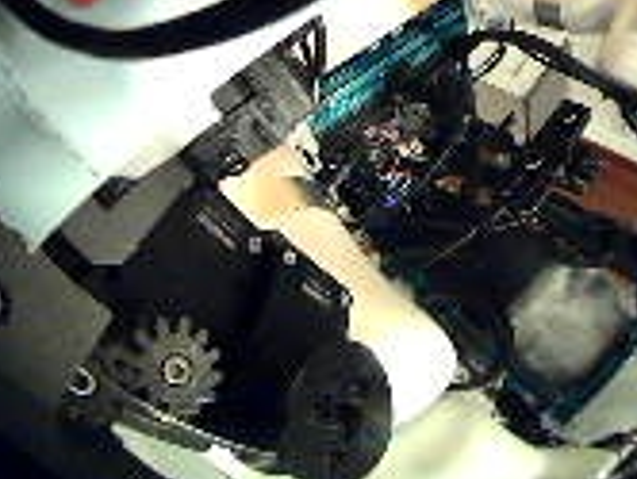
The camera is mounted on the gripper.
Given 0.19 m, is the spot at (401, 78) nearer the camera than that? No.
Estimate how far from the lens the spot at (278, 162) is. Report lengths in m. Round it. Around 0.29 m.
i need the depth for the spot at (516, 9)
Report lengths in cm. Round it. Around 27 cm.
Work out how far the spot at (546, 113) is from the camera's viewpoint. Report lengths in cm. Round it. Around 104 cm.
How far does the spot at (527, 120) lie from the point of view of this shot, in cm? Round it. Around 98 cm.
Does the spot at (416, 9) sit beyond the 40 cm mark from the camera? No.
